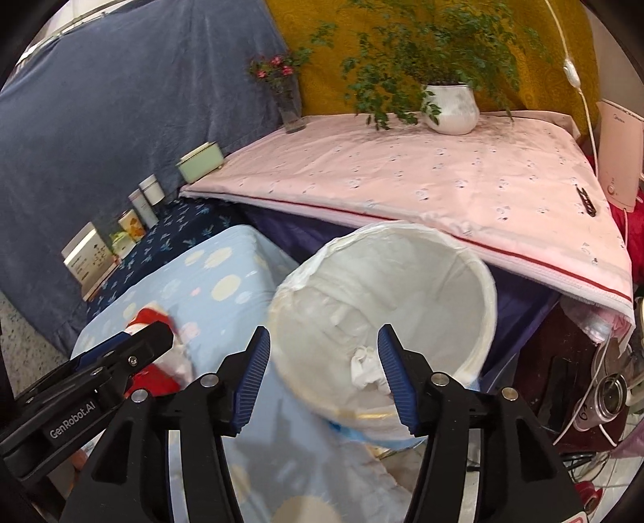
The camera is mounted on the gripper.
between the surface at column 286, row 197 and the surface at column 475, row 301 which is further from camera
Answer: The surface at column 286, row 197.
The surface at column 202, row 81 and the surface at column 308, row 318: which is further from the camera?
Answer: The surface at column 202, row 81.
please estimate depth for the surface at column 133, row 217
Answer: 32.3 inches.
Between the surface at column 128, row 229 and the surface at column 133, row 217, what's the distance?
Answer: 2.1 inches.
